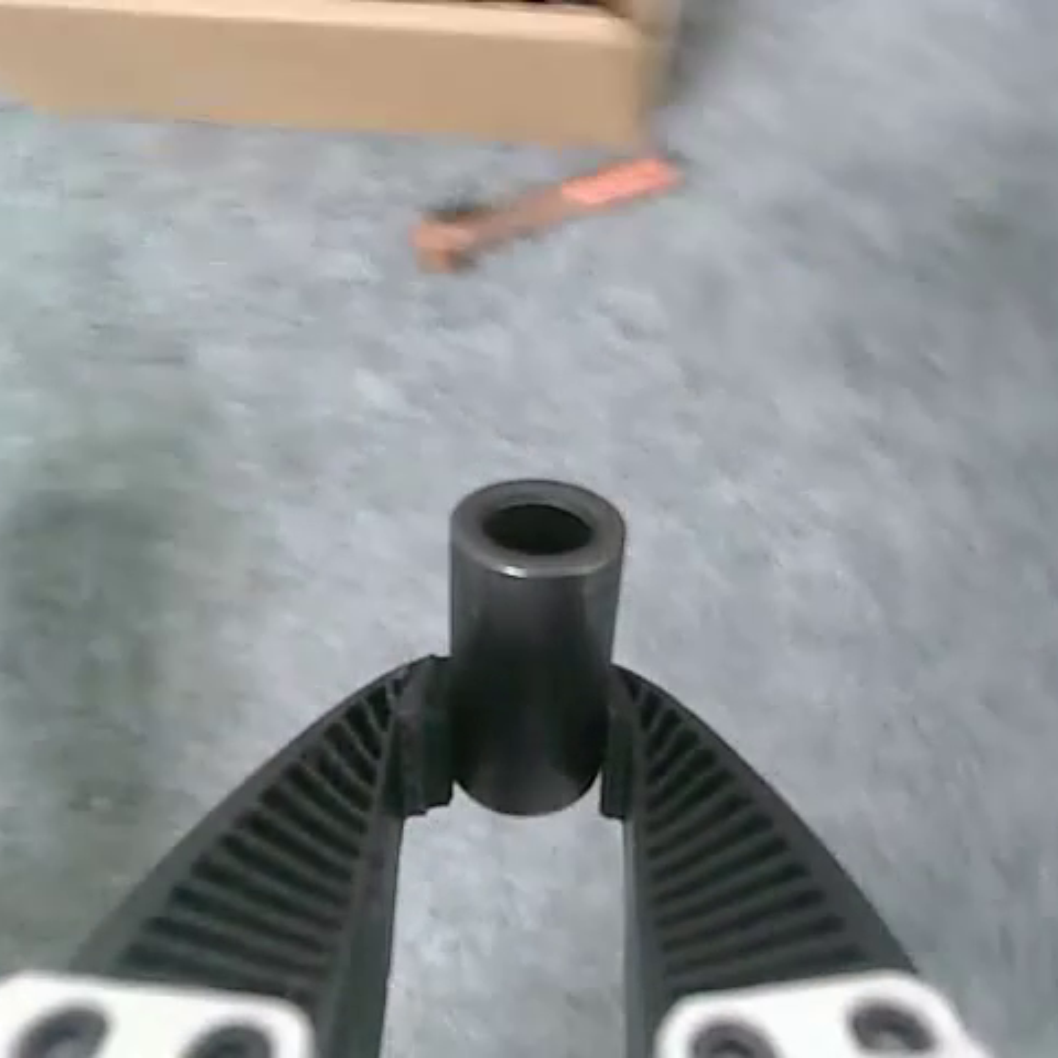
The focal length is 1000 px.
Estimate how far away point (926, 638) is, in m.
0.275
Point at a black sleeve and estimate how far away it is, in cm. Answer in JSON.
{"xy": [534, 629], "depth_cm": 10.9}
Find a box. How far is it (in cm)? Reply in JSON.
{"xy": [300, 67], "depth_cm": 24.9}
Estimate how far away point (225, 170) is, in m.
0.293
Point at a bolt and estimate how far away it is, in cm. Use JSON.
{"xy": [552, 203], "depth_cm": 27.6}
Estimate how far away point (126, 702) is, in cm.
29.6
